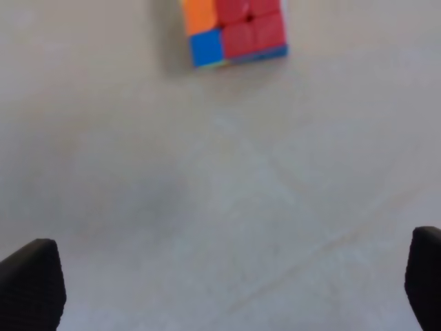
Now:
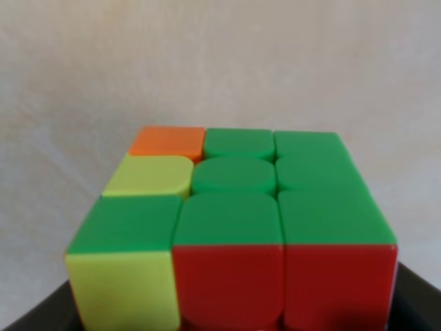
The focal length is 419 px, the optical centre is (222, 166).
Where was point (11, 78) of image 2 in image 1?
out of view
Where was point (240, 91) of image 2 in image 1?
out of view
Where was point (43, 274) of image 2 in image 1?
[100, 95]
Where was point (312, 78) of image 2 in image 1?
out of view
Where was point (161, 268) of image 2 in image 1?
moved
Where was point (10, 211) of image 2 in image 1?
[80, 41]
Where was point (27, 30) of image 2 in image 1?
out of view
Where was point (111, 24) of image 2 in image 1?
out of view
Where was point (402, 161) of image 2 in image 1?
out of view
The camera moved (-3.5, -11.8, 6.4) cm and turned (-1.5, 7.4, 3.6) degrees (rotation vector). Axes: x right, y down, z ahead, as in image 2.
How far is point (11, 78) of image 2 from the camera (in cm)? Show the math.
Same point in image 1: out of view, so can't triangulate
Depth ≈ 21.1 cm
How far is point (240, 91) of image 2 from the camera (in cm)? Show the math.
Same point in image 1: out of view, so can't triangulate
Depth ≈ 20.5 cm
